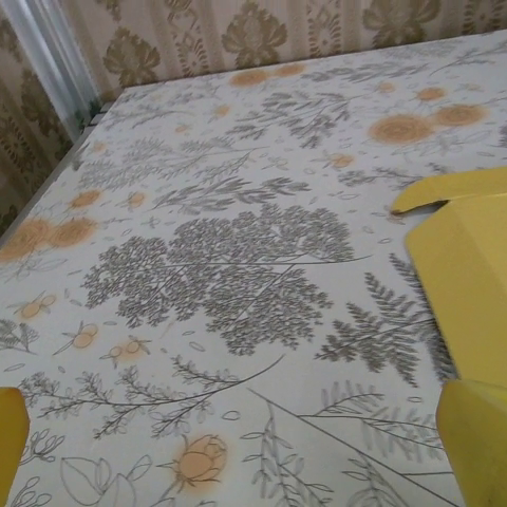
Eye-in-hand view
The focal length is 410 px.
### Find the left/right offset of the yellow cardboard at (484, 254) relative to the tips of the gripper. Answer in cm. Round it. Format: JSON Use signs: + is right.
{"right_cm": 11}

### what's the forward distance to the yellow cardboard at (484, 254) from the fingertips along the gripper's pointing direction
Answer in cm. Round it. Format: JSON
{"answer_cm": 9}

